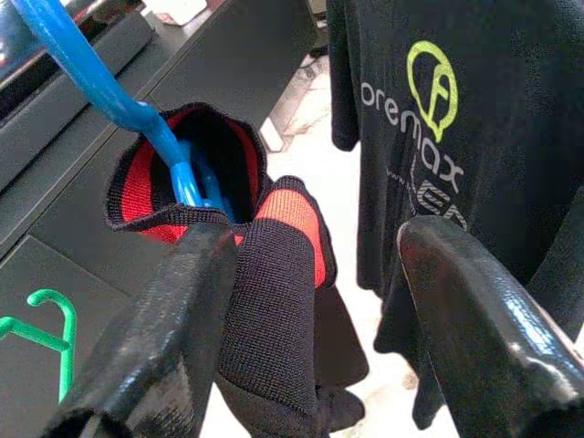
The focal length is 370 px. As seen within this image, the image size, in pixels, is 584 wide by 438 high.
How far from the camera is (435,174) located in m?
0.36

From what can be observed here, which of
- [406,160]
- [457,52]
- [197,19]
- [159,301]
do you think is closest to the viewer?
[159,301]

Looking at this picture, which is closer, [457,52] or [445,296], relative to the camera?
[445,296]

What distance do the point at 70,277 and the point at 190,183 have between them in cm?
66.6

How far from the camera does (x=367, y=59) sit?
1.323ft

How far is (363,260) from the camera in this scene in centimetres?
68.6

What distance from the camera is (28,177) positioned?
0.69 m

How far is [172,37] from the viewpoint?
0.86 m

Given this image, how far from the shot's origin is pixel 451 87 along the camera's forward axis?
0.946 ft

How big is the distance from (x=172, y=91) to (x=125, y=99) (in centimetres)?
76.8

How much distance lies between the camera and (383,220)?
55.7cm

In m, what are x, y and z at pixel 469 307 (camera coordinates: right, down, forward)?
(0.032, 0.016, 0.067)

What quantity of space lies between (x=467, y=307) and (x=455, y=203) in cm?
31.3

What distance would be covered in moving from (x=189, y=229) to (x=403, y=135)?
1.169 ft

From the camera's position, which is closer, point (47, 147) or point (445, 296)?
point (445, 296)

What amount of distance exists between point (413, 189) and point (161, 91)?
1.997ft

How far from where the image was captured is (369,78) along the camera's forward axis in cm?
41.6

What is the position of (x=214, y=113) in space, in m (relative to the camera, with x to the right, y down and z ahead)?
(-0.032, -0.042, 0.147)

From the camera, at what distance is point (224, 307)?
0.09 meters

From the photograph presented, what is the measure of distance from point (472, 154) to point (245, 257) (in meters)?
0.25

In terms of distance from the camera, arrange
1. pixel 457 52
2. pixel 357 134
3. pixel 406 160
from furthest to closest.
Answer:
pixel 357 134
pixel 406 160
pixel 457 52

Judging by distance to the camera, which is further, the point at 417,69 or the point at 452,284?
the point at 417,69

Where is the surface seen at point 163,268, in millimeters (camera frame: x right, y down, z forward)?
(-26, 10, 72)
